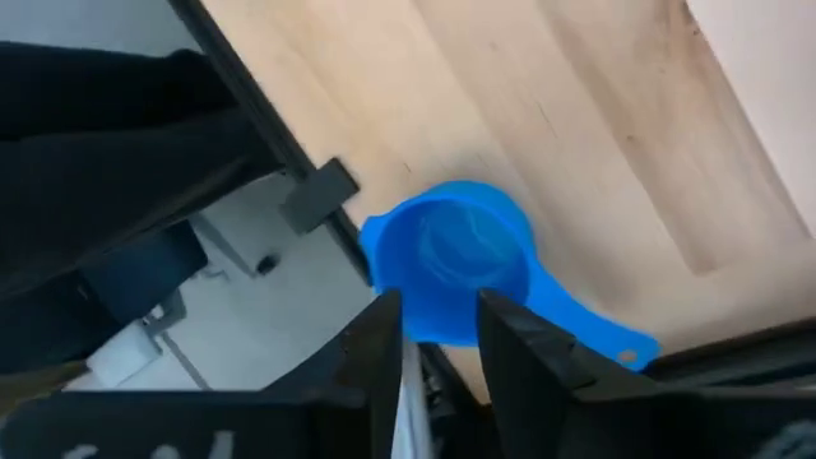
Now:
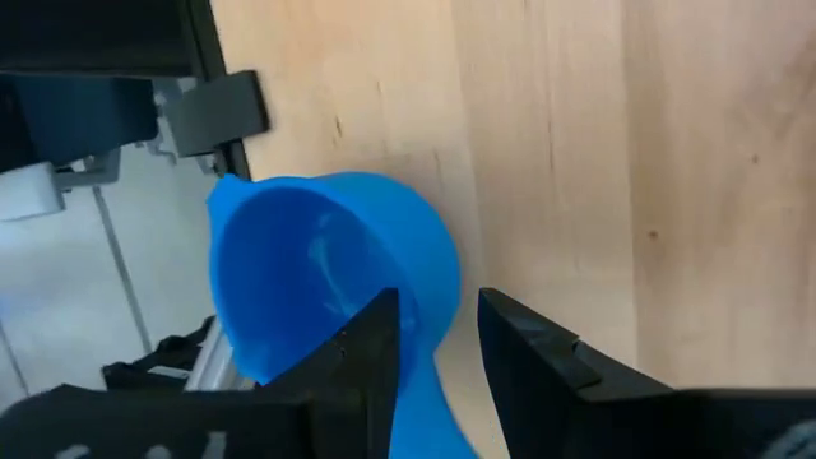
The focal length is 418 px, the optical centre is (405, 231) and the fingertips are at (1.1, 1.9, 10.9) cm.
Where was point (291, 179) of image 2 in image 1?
[411, 199]
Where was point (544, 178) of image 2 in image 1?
[550, 138]
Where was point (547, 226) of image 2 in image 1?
[565, 165]
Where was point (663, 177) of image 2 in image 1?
[618, 103]
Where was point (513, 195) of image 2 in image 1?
[536, 157]
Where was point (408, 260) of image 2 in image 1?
[500, 212]
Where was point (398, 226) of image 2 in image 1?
[484, 197]
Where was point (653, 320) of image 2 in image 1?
[655, 188]
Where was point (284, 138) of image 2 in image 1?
[371, 190]
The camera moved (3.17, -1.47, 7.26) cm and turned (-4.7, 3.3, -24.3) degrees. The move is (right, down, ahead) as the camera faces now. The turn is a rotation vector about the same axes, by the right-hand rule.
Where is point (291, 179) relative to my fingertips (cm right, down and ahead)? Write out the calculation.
Same point in image 1: (411, 199)
Lens distortion: small
Without the rotation = (411, 199) rotated by (4.7, -3.3, 24.3) degrees = (408, 166)
Parallax in x = 408 - 291 = 117 px
Pixels from centre = 408 - 405 = 3 px
Depth = (focal length * move right - pixels from centre * move ahead) / parallax = (418 * 3.17 - 3 * 7.26) / 117 = (1325.06 - 21.78) / 117 = 1303.28 / 117 = 11.1 cm
Right of the camera = (x - centre x) * depth / focal length = (291 - 405) * 11.1 / 418 = -3.0 cm
Down from the camera = (y - centre y) * depth / focal length = (179 - 231) * 11.1 / 418 = -1.4 cm
From the fingertips = (right, down, depth) - fingertips = (-3.0, -1.4, 11.1) - (1.1, 1.9, 10.9) = (-4.1, -3.3, 0.2) cm
Between the fingers? no
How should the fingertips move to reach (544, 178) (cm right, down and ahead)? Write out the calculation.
Same point in image 1: (550, 138)
Lens distortion: small, but the point shifts too little to triangulate reliably
Depth by eye ~ 12.8 cm
Right of the camera = (x - centre x) * depth / focal length = (544 - 405) * 12.8 / 418 = 4.3 cm
Down from the camera = (y - centre y) * depth / focal length = (178 - 231) * 12.8 / 418 = -1.6 cm
From the fingertips = (right, down, depth) - fingertips = (4.3, -1.6, 12.8) - (1.1, 1.9, 10.9) = (3.2, -3.5, 1.9) cm
Between the fingers? no
